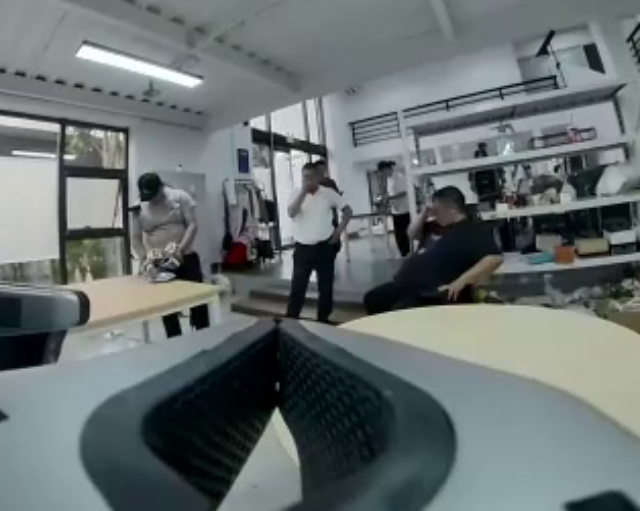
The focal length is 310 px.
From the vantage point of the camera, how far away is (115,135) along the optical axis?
11.102 feet

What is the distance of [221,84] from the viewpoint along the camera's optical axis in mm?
3230

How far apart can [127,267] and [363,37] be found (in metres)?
4.172

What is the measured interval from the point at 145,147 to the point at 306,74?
8.083 feet

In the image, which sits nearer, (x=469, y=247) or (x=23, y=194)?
(x=469, y=247)

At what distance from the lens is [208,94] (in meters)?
3.491

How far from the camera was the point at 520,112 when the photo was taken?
229.4 cm

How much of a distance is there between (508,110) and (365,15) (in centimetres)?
149.0

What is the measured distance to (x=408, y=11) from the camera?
6.934ft

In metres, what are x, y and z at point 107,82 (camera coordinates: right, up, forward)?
(-2.454, 1.880, 2.627)

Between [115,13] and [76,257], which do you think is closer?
[115,13]

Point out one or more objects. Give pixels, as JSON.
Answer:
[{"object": "tabletop", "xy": [553, 367]}]

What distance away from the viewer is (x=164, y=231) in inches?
84.96

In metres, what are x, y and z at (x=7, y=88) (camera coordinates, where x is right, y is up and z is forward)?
(-3.277, 1.532, 1.911)

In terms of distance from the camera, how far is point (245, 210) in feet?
16.111

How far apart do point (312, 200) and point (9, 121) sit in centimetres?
365.4

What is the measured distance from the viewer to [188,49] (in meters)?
2.029

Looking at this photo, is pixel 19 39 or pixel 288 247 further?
pixel 288 247
